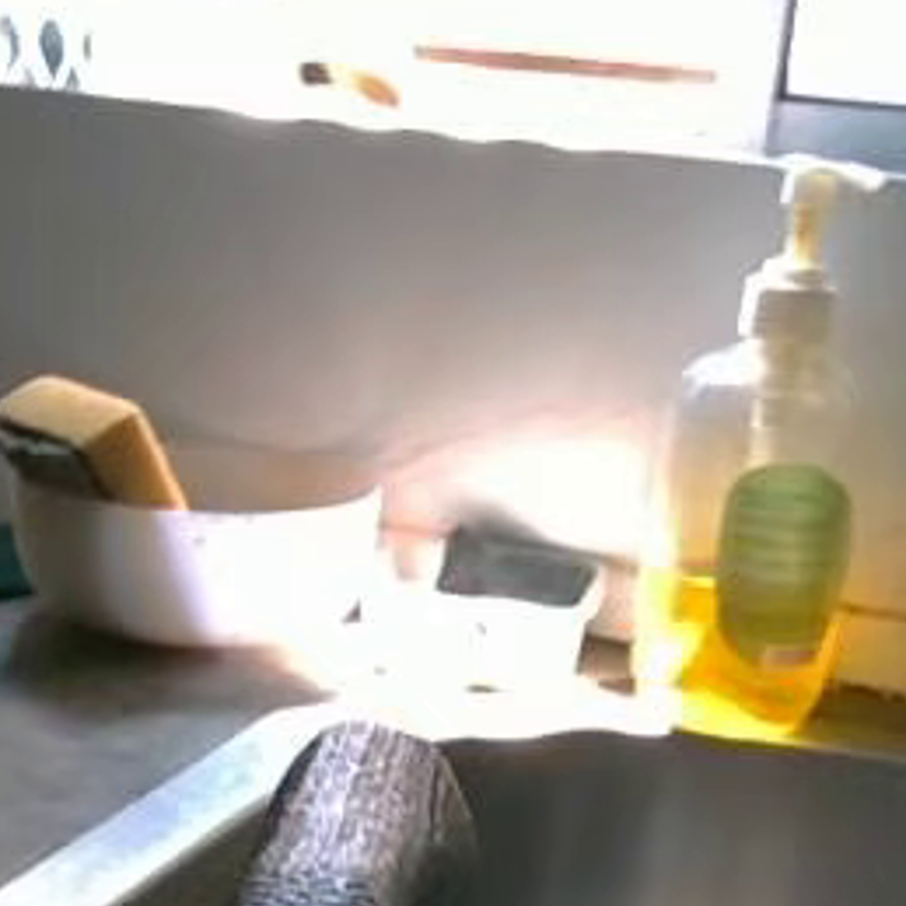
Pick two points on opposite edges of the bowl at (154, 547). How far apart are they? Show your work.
Real size ≈ 12.6 cm
Edges: (19, 547), (376, 547)
Size in pixels = 376 - 19 = 357 px
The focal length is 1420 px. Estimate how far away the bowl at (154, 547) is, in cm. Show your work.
Depth = focal length * real size / size in pixels = 1420 * 12.6 / 357 = 50.1 cm
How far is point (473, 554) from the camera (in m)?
0.562
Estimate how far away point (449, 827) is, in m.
0.091
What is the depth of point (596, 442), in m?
0.557
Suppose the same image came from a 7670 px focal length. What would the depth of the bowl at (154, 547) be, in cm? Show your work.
Depth = focal length * real size / size in pixels = 7670 * 12.6 / 357 = 270.7 cm
